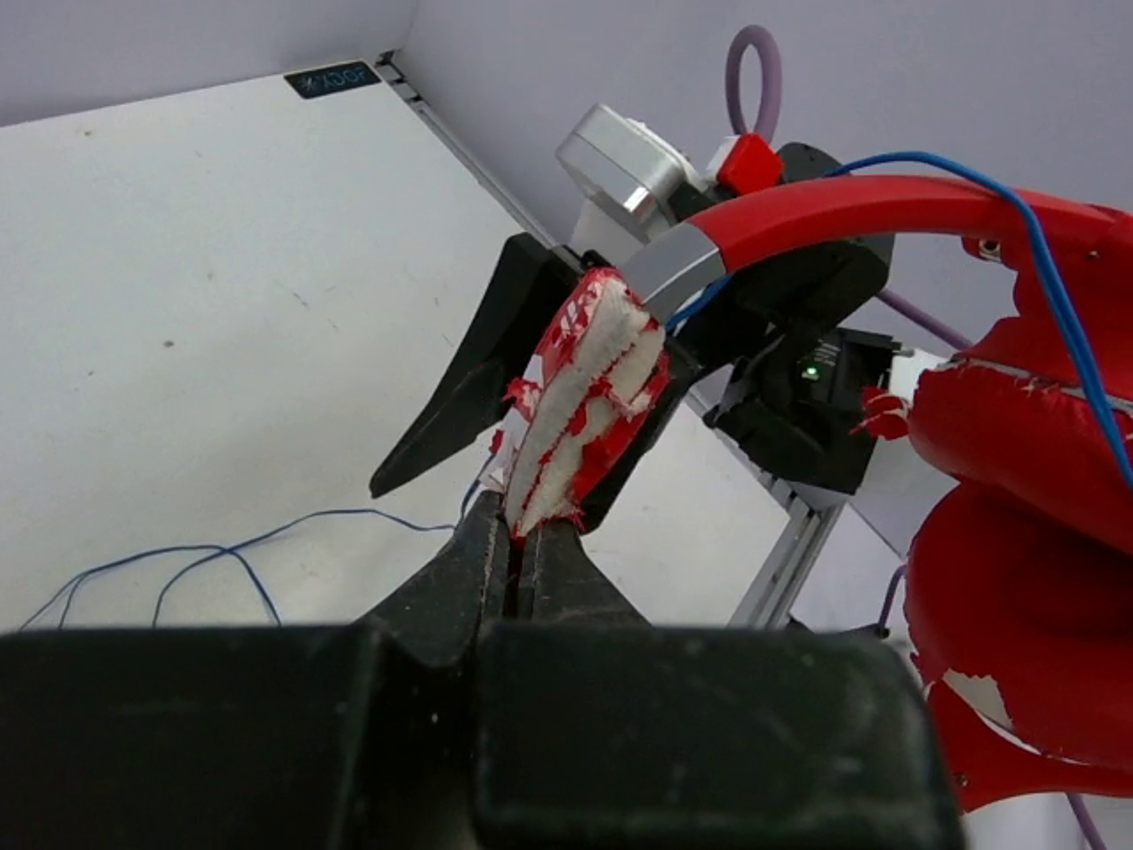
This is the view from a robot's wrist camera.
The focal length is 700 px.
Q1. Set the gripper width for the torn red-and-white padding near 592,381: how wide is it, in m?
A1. 0.021 m, roughly.

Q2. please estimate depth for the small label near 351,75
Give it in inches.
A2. The small label near 351,75 sits about 29.4 in away.

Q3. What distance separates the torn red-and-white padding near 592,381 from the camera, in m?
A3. It's about 0.111 m away.

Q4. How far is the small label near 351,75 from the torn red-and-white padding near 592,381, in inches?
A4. My estimate is 30.4 in.

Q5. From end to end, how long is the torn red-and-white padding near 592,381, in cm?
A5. close to 4.2 cm

